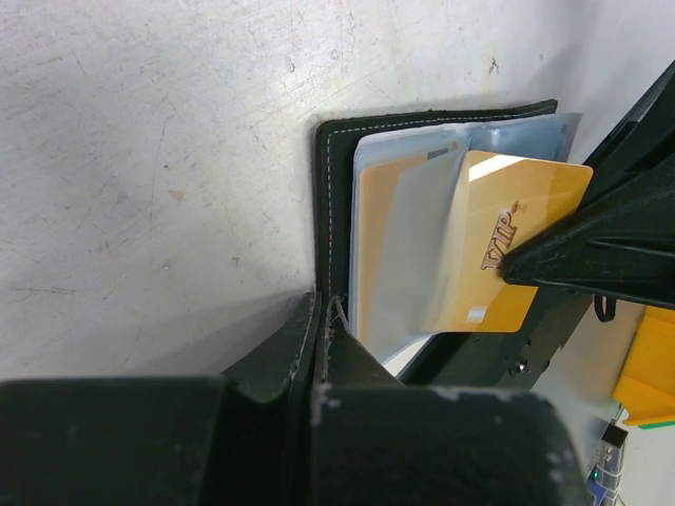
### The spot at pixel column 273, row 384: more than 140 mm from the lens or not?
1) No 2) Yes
1

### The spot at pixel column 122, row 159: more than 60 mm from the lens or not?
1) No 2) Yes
2

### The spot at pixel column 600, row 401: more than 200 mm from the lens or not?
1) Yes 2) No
1

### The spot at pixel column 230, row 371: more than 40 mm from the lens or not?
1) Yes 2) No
1

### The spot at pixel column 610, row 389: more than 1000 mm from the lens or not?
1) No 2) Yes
1

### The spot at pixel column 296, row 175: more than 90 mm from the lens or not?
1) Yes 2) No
1

